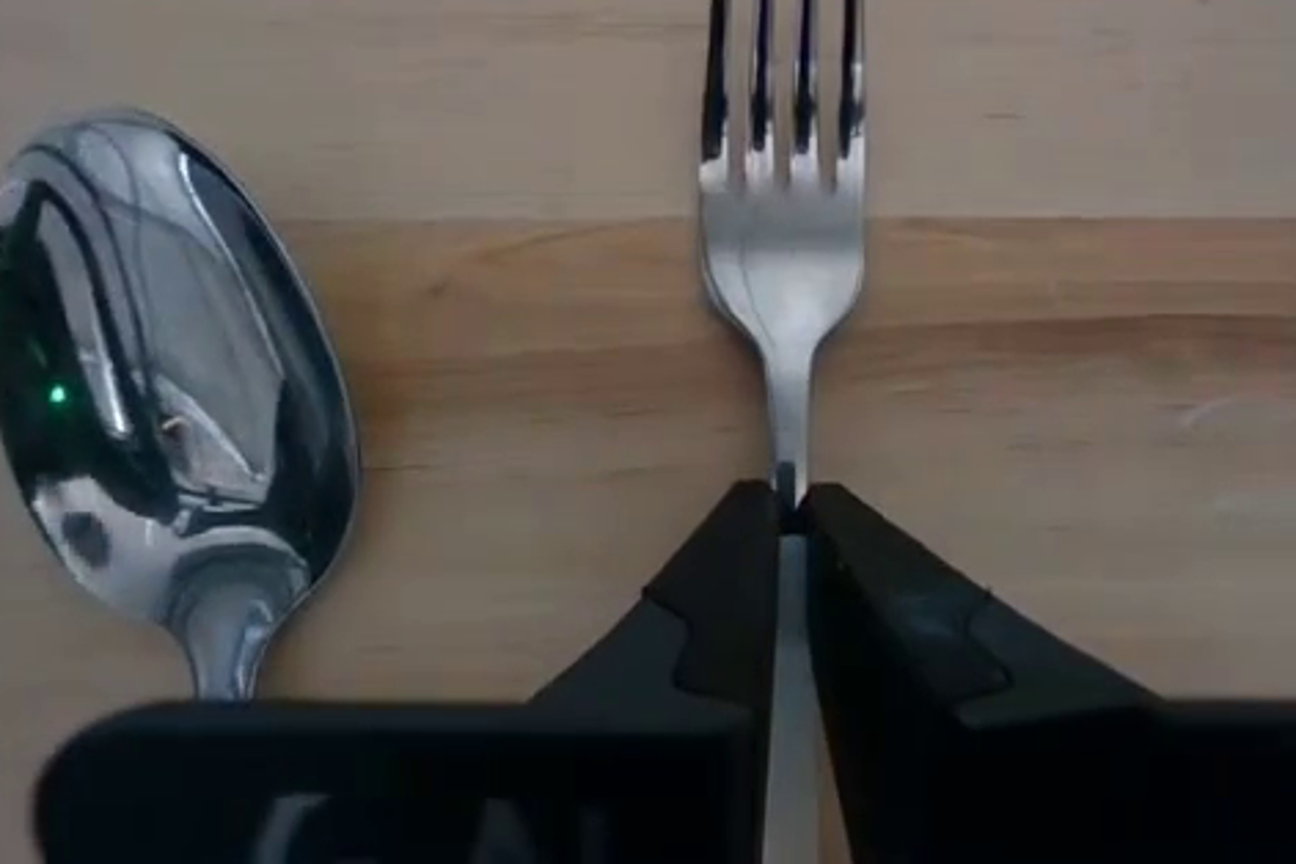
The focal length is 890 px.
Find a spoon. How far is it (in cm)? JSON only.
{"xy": [177, 433], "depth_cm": 9.5}
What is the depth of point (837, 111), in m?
0.111
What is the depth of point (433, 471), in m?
0.107
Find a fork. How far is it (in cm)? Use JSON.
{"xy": [782, 229], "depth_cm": 10.9}
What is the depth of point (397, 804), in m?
0.034
